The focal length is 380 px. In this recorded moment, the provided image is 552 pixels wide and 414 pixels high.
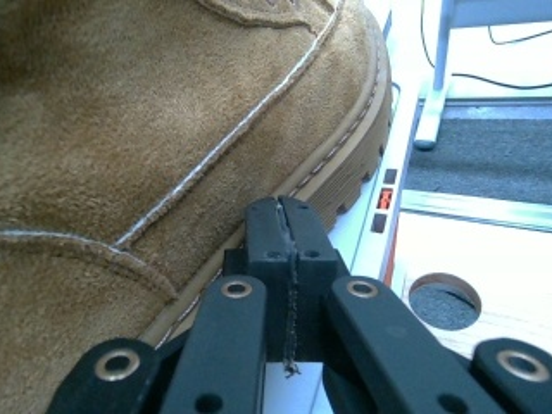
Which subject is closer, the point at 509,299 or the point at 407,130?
the point at 407,130

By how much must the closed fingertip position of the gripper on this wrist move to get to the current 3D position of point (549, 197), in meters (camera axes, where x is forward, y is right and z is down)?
(1.000, 0.762, -0.035)

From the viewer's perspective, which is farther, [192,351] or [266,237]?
[266,237]

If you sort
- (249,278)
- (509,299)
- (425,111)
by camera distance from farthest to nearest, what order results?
(425,111) → (509,299) → (249,278)

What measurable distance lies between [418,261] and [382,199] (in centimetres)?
19.7

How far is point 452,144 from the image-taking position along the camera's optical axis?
1.340 meters

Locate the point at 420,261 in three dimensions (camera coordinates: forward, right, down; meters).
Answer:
(0.328, 0.121, 0.046)

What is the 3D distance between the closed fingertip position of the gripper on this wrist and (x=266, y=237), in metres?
0.025

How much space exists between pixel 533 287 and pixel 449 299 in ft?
0.193

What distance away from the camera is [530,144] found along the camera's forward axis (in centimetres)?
126.8

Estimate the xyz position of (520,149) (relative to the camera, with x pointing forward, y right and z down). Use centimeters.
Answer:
(126.2, 77.5, -18.5)

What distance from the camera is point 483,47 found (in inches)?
67.18

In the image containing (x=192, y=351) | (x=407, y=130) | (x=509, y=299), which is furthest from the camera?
(x=509, y=299)

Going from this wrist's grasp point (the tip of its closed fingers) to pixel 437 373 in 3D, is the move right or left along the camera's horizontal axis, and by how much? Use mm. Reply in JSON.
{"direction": "right", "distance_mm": 23}

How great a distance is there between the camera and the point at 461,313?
29.5cm

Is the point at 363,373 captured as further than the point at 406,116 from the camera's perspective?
No

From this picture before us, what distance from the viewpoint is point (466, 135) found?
1359 millimetres

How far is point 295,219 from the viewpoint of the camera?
0.322 ft

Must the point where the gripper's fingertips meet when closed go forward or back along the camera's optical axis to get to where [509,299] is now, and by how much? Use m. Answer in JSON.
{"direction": "forward", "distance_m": 0.180}

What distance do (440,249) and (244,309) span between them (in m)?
0.305

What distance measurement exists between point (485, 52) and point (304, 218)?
1.927 meters

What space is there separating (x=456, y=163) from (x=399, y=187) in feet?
4.087

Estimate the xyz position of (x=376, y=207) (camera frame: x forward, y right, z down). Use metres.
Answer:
(0.150, 0.039, 0.000)

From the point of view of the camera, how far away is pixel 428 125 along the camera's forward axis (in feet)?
4.528

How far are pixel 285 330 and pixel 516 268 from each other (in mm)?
295

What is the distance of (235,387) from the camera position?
0.049 meters

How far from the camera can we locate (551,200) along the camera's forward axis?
110.2 cm
